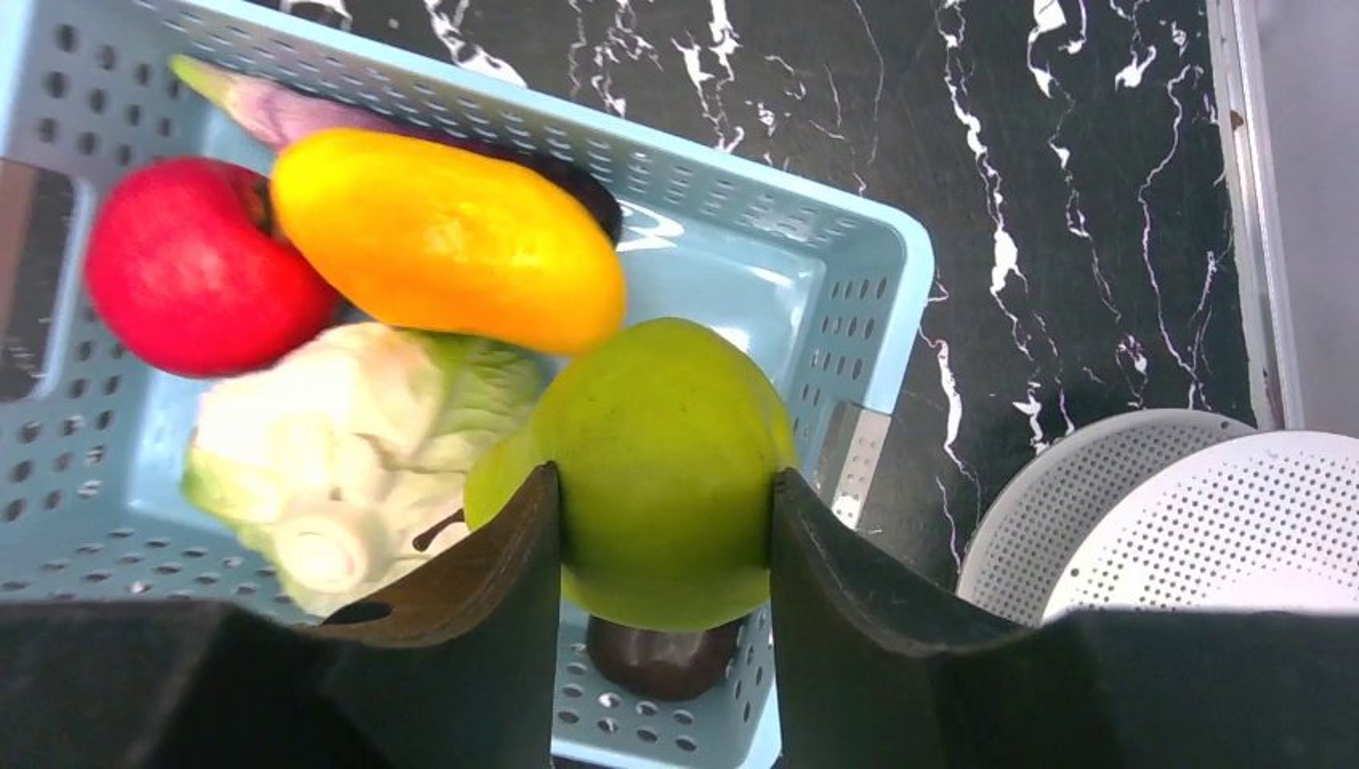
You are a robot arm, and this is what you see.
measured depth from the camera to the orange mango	20.8 cm
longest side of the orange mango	10.8 cm
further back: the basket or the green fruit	The basket
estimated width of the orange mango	5.8 cm
